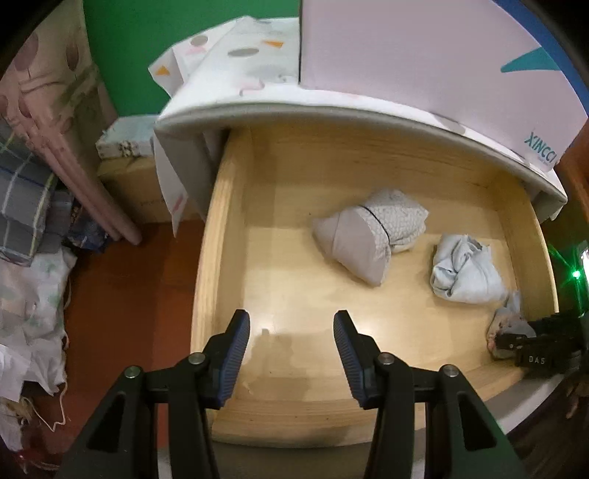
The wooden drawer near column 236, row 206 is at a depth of 19cm.
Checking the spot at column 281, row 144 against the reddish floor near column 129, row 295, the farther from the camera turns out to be the reddish floor near column 129, row 295.
